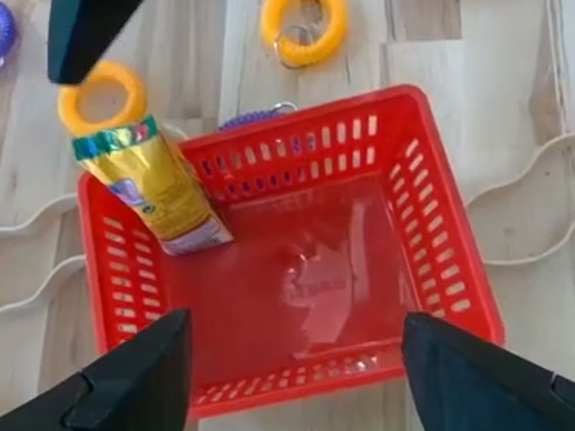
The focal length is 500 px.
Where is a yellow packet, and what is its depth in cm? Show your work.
Position in the image: (126, 154)
Opposite edges: (131, 207), (185, 164)
Size in the image = sqrt((185 - 131)^2 + (207 - 164)^2) = 69 px
True size ≈ 2.9 cm
Distance = focal length * true size / size in the image = 500 * 2.9 / 69 = 21.0 cm
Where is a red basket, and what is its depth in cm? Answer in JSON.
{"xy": [328, 179], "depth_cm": 25.2}
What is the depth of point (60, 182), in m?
0.287
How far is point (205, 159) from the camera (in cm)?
22.1
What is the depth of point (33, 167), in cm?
29.2
